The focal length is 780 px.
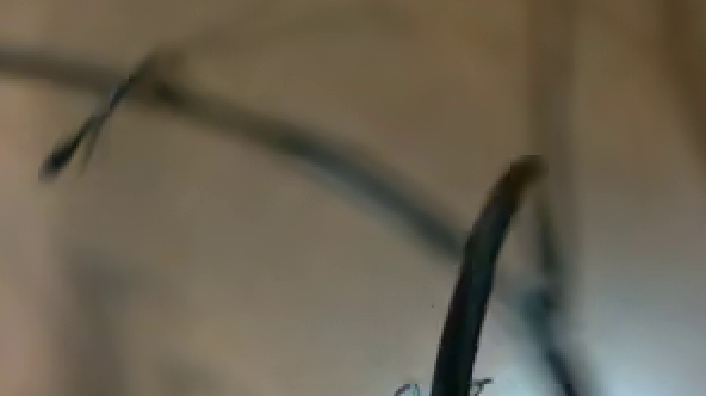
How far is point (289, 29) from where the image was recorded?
372 mm

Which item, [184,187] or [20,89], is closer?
[184,187]

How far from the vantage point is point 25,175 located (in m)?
0.502

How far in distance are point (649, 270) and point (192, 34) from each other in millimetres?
265

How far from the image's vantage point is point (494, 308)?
29.9 cm

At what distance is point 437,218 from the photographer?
1.043 ft

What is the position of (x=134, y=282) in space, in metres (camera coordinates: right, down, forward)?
(-0.117, 0.046, 0.433)

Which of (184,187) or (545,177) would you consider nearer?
(545,177)

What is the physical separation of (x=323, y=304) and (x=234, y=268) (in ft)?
0.190

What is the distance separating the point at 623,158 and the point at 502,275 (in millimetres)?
65

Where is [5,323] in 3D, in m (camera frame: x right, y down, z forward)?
(-0.216, 0.079, 0.507)

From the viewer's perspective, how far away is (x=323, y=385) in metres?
0.350

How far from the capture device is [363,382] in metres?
0.337

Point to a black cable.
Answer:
(478, 289)

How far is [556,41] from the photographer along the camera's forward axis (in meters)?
0.289

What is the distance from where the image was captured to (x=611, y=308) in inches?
10.68

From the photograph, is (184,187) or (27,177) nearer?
(184,187)

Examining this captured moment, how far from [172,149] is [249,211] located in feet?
0.215
